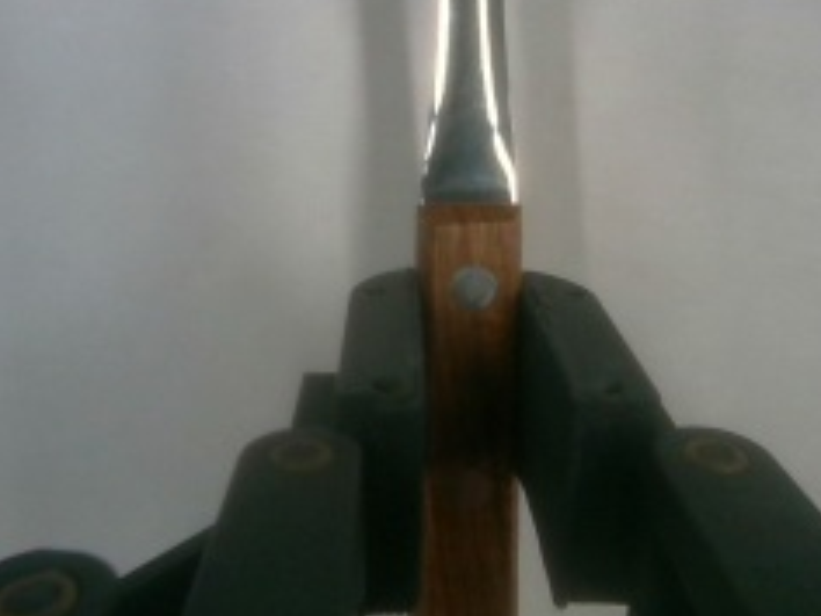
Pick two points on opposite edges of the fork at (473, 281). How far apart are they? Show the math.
Real size ~ 1.2 cm
Edges: (422, 281), (519, 282)
Size in pixels = sqrt((519 - 422)**2 + (282 - 281)**2) = 97 px
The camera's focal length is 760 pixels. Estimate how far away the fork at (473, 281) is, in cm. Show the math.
Depth = focal length * real size / size in pixels = 760 * 1.2 / 97 = 9.4 cm
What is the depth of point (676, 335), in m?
0.132
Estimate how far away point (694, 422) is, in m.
0.133
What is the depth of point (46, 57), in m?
0.125
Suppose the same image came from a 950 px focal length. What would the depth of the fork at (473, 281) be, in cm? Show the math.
Depth = focal length * real size / size in pixels = 950 * 1.2 / 97 = 11.8 cm
